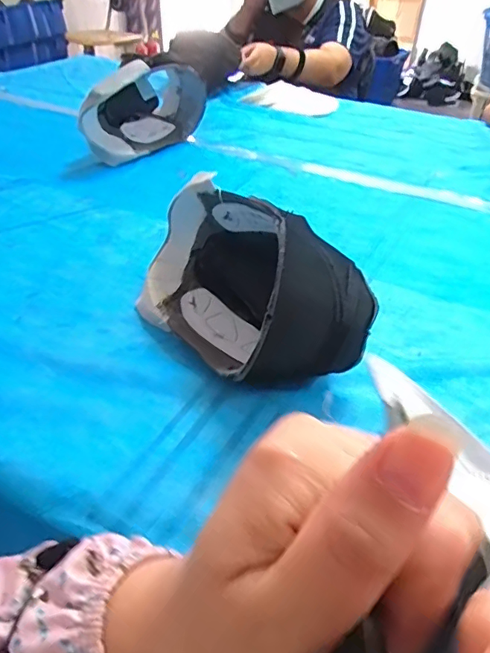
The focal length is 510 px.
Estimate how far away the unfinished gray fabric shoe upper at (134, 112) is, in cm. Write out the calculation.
Edge pixels: (80, 130), (203, 82)
Actual span ≈ 24.2 cm
Span in pixels = √((203 - 80)² + (130 - 82)²) = 132 px
Depth = focal length · actual span / span in pixels = 510 · 24.2 / 132 = 93.5 cm
